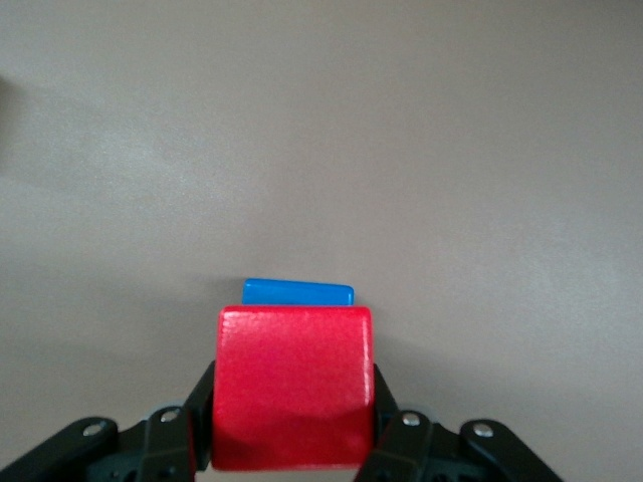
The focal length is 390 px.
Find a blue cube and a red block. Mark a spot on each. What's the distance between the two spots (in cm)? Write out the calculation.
Blue cube: at (297, 292), depth ≈ 17.5 cm
Red block: at (293, 382), depth ≈ 11.8 cm
Offset across the image ≈ 2.0 cm
Depth offset = 17.5 - 11.8 = 5.7 cm
Distance = sqrt(offset across the image^2 + depth offset^2) = sqrt(2.0^2 + 5.7^2) = 6.0 cm
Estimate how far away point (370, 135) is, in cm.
23.0
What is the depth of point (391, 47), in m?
0.23
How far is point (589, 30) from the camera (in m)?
0.25
